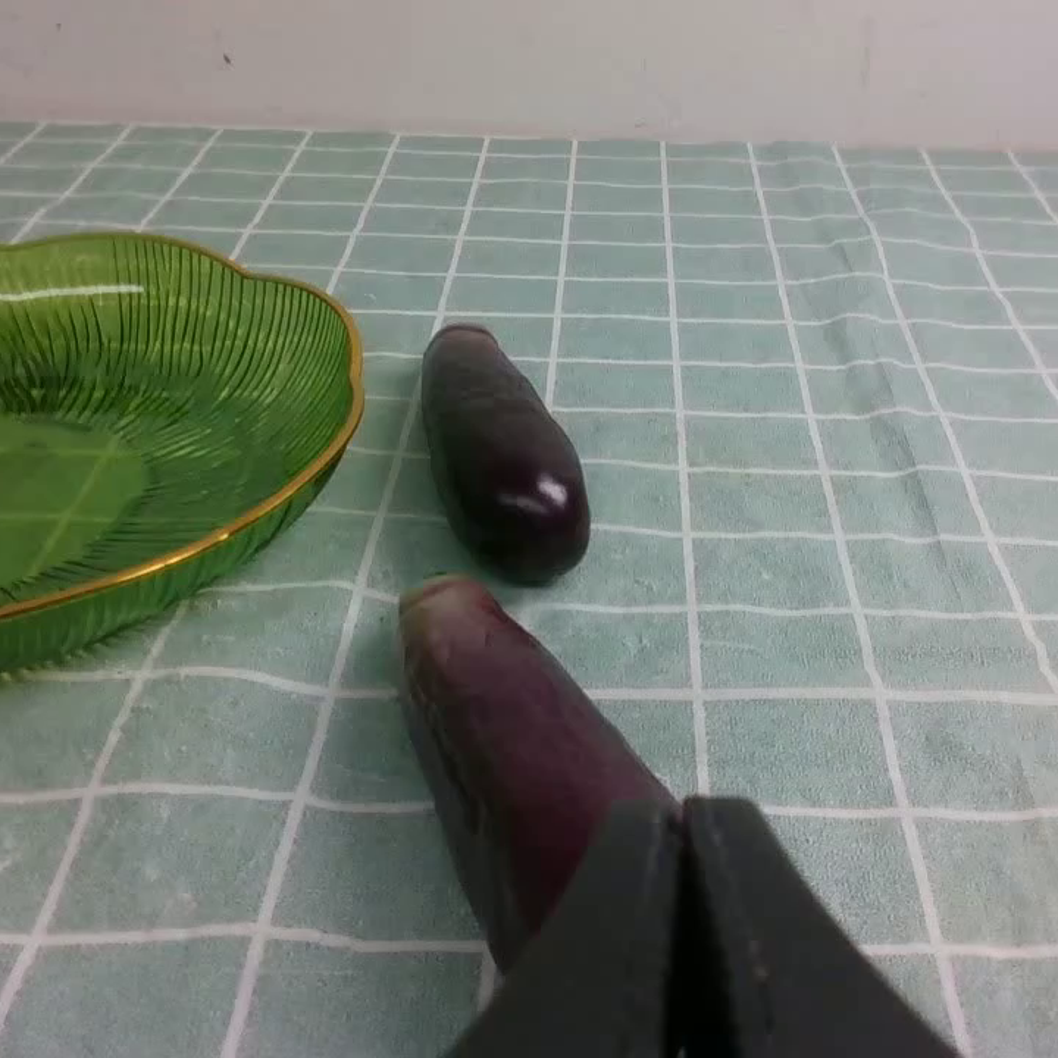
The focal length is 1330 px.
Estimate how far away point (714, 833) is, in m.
0.11
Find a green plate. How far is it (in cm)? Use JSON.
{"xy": [6, 435], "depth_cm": 44.7}
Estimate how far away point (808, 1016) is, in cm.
8.0
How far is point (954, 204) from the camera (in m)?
0.67
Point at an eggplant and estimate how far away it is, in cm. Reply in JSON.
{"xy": [503, 460], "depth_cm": 37.8}
